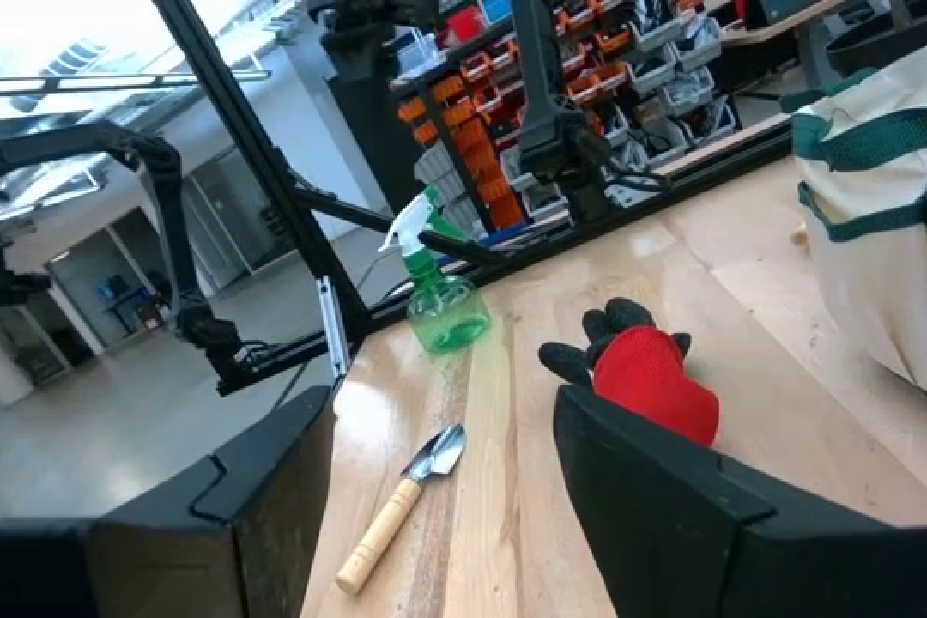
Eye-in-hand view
Operator: If the two vertical halves of the frame changed places, would the part of the bag at x=862, y=131 be found to the left of the centre line? Return JSON.
Robot: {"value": "yes"}
Operator: If you covered the right half of this photo with your hand, would most of the red glove still be visible? Return JSON.
Robot: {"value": "no"}
Operator: To put the red glove on the opposite side of the wooden handle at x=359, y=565 in the camera's view, should it be moved right or left? Return JSON.
Robot: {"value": "left"}
Operator: To make the centring error on the bag at x=862, y=131 worse, should the camera be rotated left or right? Return JSON.
Robot: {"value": "left"}
